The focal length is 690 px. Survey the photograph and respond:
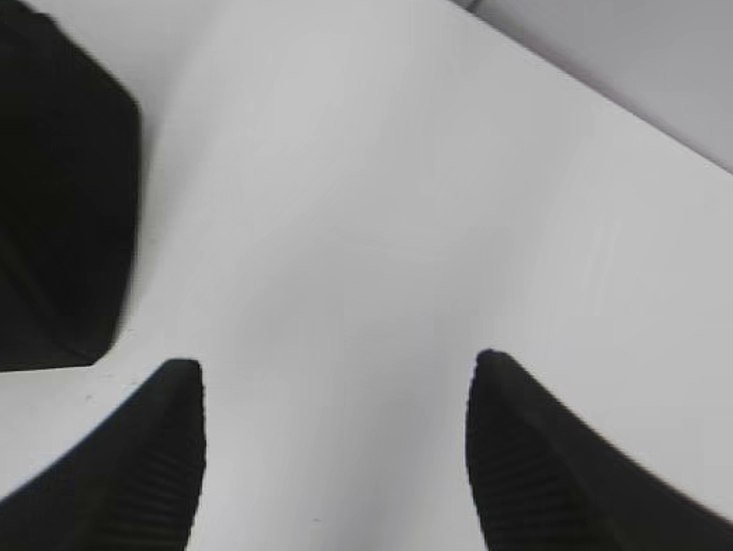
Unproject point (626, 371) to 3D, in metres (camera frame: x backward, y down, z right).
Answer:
(-0.452, 0.062, 0.168)

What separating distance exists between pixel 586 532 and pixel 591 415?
0.40m

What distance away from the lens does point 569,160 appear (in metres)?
0.46

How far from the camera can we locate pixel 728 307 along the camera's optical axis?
467 mm

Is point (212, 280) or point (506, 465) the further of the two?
point (212, 280)

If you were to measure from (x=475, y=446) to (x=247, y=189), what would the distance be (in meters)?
0.33

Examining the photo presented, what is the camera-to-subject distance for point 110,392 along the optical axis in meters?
0.40

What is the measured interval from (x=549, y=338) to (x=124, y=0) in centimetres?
34.3

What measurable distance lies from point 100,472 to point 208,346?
341mm

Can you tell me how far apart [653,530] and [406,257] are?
0.37 metres

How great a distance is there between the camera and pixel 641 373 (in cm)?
45.3

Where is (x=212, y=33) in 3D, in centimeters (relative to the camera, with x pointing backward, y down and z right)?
(-43.4, -15.4, -9.7)

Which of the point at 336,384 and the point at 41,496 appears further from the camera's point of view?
the point at 336,384

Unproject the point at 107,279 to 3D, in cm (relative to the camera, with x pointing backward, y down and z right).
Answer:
(-38.4, 0.2, -14.5)

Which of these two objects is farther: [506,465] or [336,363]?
[336,363]

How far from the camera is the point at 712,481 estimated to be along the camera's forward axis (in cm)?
45.2

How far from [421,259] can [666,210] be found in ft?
0.56

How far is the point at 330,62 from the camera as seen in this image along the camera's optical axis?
0.44 m

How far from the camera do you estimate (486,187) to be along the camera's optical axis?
451 millimetres

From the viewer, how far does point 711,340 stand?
0.46 meters

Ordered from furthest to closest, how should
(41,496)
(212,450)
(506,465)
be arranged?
1. (212,450)
2. (506,465)
3. (41,496)

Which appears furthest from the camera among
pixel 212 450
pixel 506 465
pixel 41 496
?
pixel 212 450

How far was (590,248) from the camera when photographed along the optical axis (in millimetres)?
458
